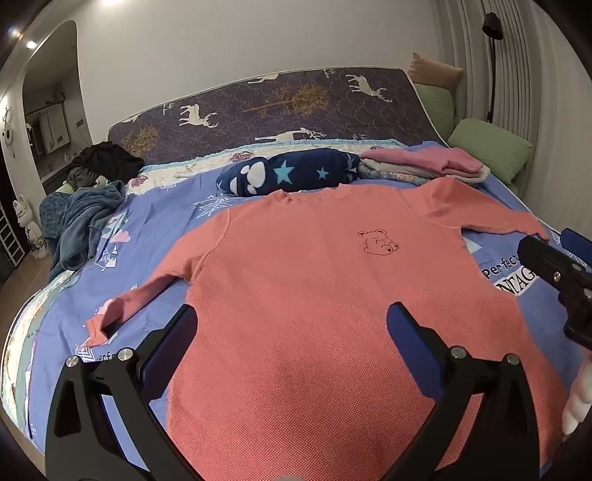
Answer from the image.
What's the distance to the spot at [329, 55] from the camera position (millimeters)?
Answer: 1012 millimeters.
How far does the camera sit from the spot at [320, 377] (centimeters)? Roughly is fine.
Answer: 16 centimeters.
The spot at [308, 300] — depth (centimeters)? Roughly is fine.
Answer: 23 centimeters.
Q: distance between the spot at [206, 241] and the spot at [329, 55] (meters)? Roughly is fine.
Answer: 1.34 meters.
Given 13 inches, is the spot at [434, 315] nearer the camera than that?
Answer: Yes.
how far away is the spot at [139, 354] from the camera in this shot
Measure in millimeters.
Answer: 64 millimeters.
